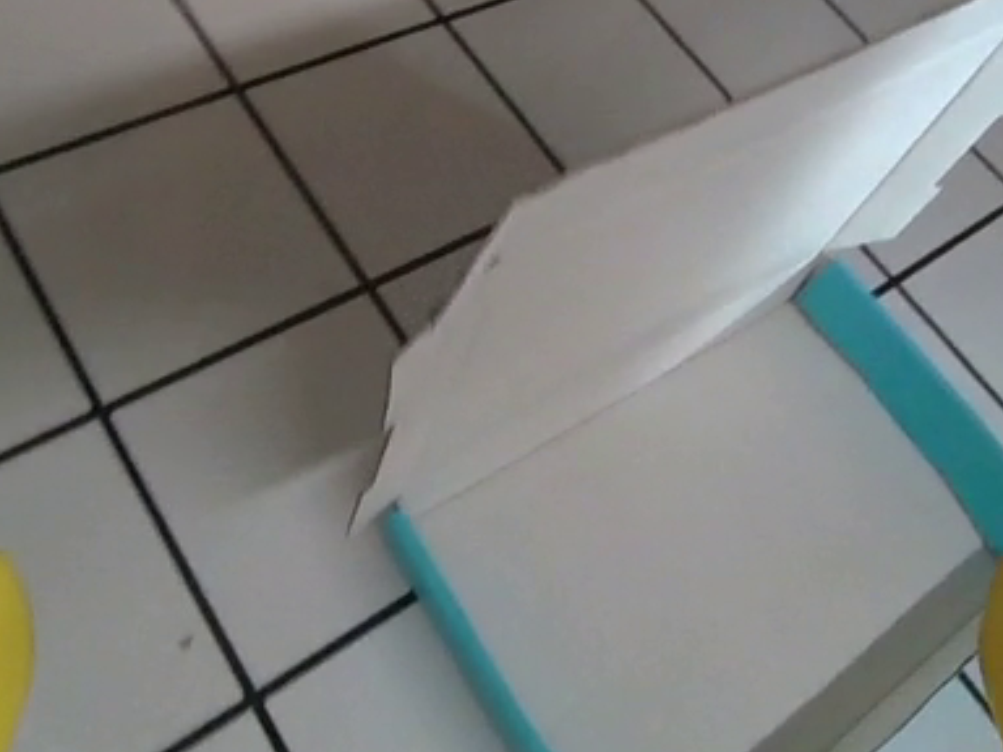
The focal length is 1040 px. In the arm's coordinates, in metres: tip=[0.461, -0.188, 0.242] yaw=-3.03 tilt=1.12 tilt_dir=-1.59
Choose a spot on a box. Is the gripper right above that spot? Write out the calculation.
Box: at (730, 510)
Where the gripper would land: below the image
Gap right in the image ≈ 0.140 m
Gap up in the image ≈ 0.108 m
Image right, in the arm's axes = (cos(yaw), sin(yaw)) = (cos(-3.03), sin(-3.03)) = (-0.994, -0.111)
Image up, in the arm's axes = (-sin(yaw), cos(yaw)) = (0.111, -0.994)
Move = gap right × image right + gap up × image up = 0.140 × (-0.994, -0.111) + 0.108 × (0.111, -0.994) = (-0.127, -0.123) m
Target = tip + move = (0.461, -0.188) + (-0.127, -0.123) = (0.334, -0.311) m
Length of the move = √((-0.127)² + (-0.123)²) = 0.177 m
Lined up (within 0.02 m)? 0.177 ≥ 0.02, so no
